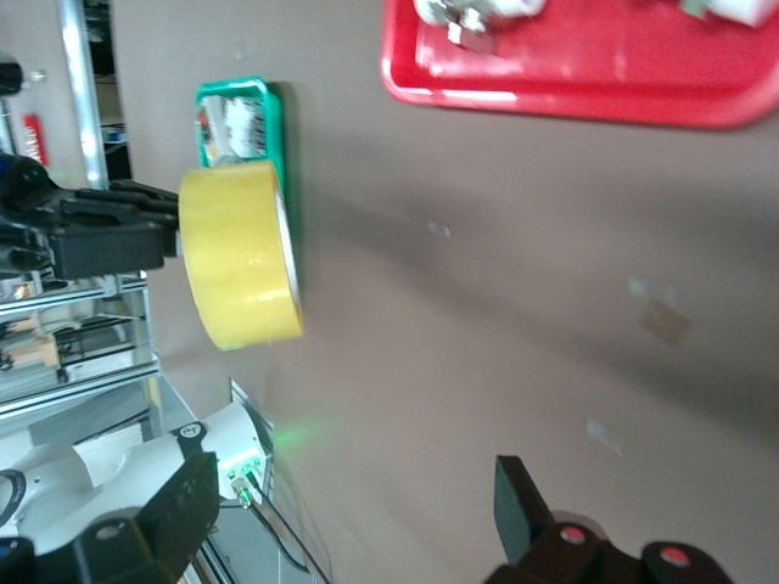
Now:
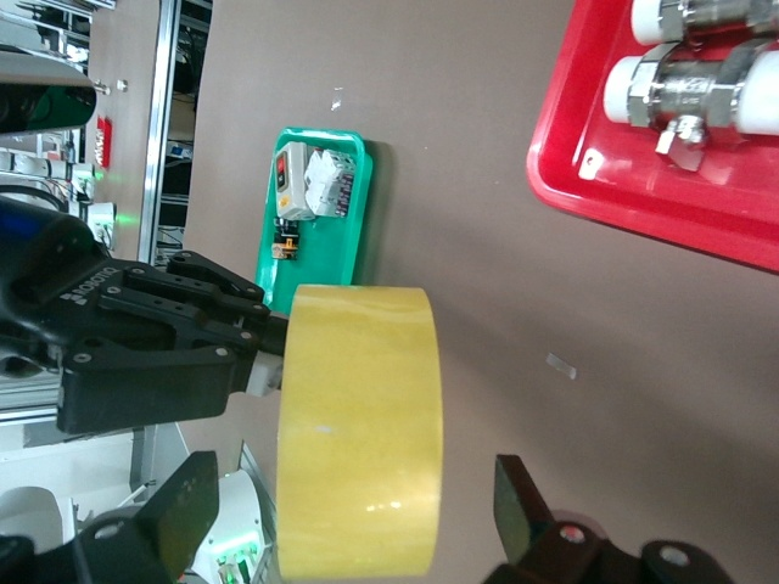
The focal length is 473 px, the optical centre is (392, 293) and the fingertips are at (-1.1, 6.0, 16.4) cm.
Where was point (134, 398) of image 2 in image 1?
[99, 256]
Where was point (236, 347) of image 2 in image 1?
[163, 224]
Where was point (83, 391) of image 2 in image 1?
[66, 250]
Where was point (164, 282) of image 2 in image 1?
[106, 195]
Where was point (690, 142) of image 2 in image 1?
[478, 31]
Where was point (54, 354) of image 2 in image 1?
[41, 242]
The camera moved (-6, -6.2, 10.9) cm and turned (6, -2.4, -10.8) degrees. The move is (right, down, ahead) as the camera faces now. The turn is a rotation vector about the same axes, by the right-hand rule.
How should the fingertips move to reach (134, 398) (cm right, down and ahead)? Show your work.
Same point in image 1: (99, 256)
Lens distortion: small
With the camera's turn undone = (99, 256) rotated by (-6, 2.4, 10.8) degrees = (135, 255)
Parallax in y = 255 − 398 = -143 px
Pixels from centre = 255 − 293 = -38 px
Depth = (focal length × move down − pixels from centre × move ahead) / parallax = (473 × (-6.2) − (-38) × 10.9) / (-143) = (-2932.6 − (-414.2)) / (-143) = -2518.4 / (-143) = 17.6 cm
Right of the camera = (x − centre x) × depth / focal length = (134 − 392) × 17.6 / 473 = -9.6 cm
Down from the camera = (y − centre y) × depth / focal length = (398 − 293) × 17.6 / 473 = 3.9 cm
Offset = (right, down, depth) − fingertips = (-9.6, 3.9, 17.6) − (-1.1, 6.0, 16.4) = (-8.5, -2.1, 1.2) cm
Would the fingertips close on that exact spot? no
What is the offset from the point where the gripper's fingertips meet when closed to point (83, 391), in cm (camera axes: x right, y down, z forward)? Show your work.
Same point in image 1: (66, 250)
Lens distortion: small
With the camera's turn undone = (66, 250) rotated by (-6, 2.4, 10.8) degrees = (106, 244)
Parallax in y = 244 − 391 = -147 px
Pixels from centre = 244 − 293 = -49 px
Depth = (focal length × move down − pixels from centre × move ahead) / parallax = (473 × (-6.2) − (-49) × 10.9) / (-147) = (-2932.6 − (-534.1)) / (-147) = -2398.5 / (-147) = 16.3 cm
Right of the camera ≈ -10.8 cm
Down from the camera ≈ 3.4 cm
Offset = (right, down, depth) − fingertips = (-10.8, 3.4, 16.3) − (-1.1, 6.0, 16.4) = (-9.7, -2.6, -0.1) cm
Would the fingertips close on that exact spot? no
